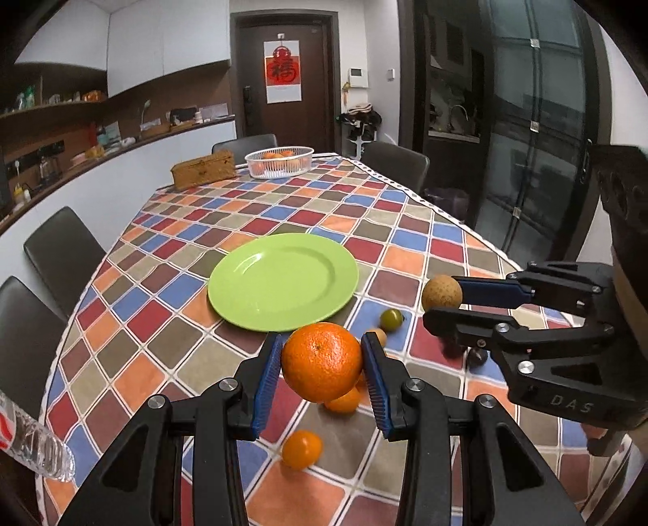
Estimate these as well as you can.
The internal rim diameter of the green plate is 0.19 meters.
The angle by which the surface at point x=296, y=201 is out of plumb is 90°.
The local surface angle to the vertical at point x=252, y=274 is 84°.
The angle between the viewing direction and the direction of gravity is 54°.
